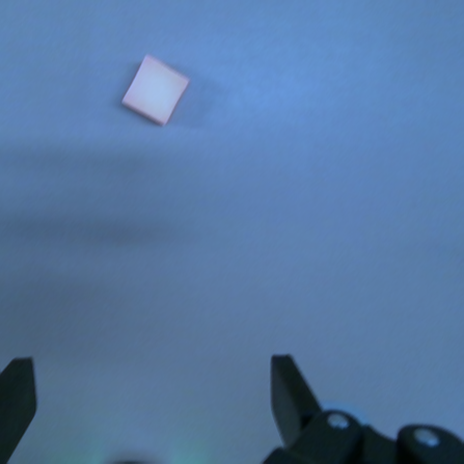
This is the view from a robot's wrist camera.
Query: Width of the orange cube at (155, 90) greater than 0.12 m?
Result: no
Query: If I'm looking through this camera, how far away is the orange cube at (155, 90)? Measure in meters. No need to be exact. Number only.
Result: 0.50
